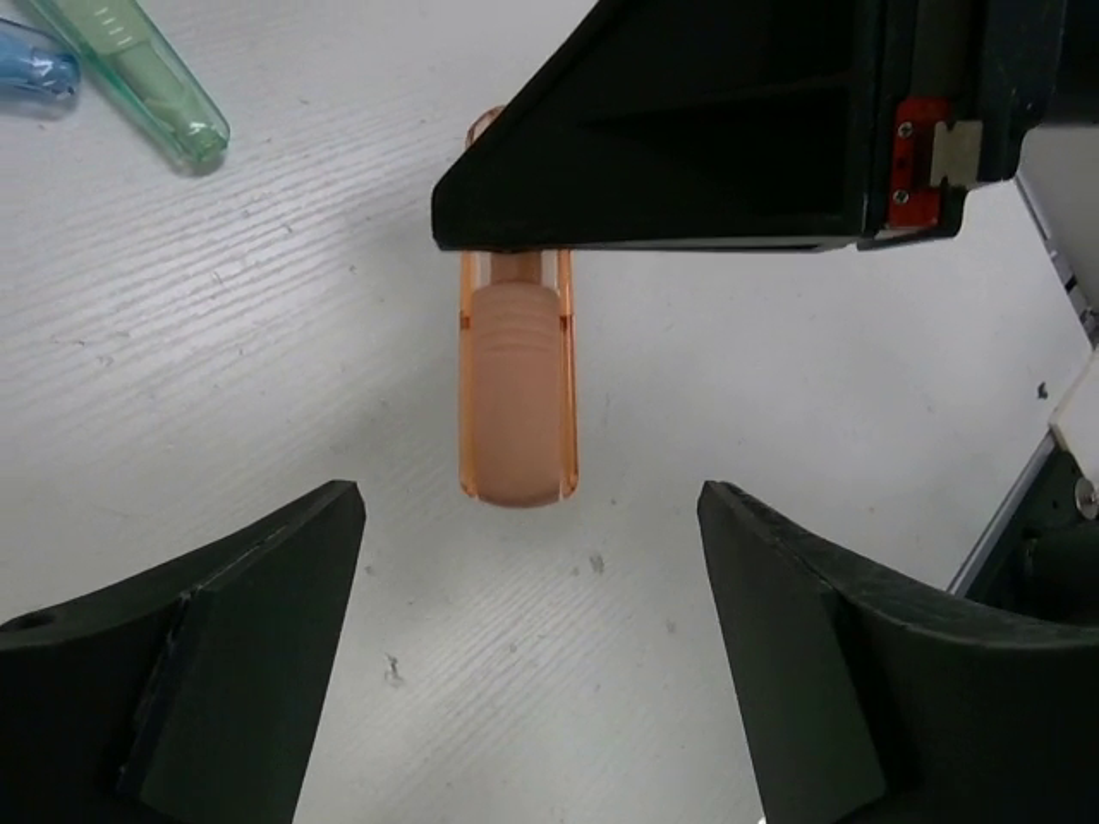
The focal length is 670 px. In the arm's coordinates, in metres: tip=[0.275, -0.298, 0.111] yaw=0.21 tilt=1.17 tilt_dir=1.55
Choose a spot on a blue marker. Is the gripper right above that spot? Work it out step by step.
Blue marker: pixel (40, 67)
Spot straight below the gripper: (528, 494)
Error right in the picture ≈ -0.118 m
Error up in the picture ≈ 0.128 m
Picture right, in the arm's axes = (cos(yaw), sin(yaw)) = (cos(0.21), sin(0.21)) = (0.978, 0.208)
Picture up, in the arm's axes = (-sin(yaw), cos(yaw)) = (-0.208, 0.978)
Move = error right × picture right + error up × picture up = -0.118 × (0.978, 0.208) + 0.128 × (-0.208, 0.978) = (-0.142, 0.101) m
Target = tip + move = (0.275, -0.298) + (-0.142, 0.101) = (0.133, -0.197) m
Distance to move = √((-0.142)² + 0.101²) = 0.174 m
Lined up (within 0.02 m)? 0.174 ≥ 0.02, so no
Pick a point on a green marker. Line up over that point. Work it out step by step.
Green marker: pixel (112, 33)
Spot straight below the gripper: (528, 494)
Error right in the picture ≈ -0.102 m
Error up in the picture ≈ 0.143 m
Picture right, in the arm's axes = (cos(yaw), sin(yaw)) = (cos(0.21), sin(0.21)) = (0.978, 0.208)
Picture up, in the arm's axes = (-sin(yaw), cos(yaw)) = (-0.208, 0.978)
Move = error right × picture right + error up × picture up = -0.102 × (0.978, 0.208) + 0.143 × (-0.208, 0.978) = (-0.130, 0.119) m
Target = tip + move = (0.275, -0.298) + (-0.130, 0.119) = (0.145, -0.179) m
Distance to move = √((-0.130)² + 0.119²) = 0.176 m
Lined up to begin with (within 0.02 m)? 0.176 ≥ 0.02, so no
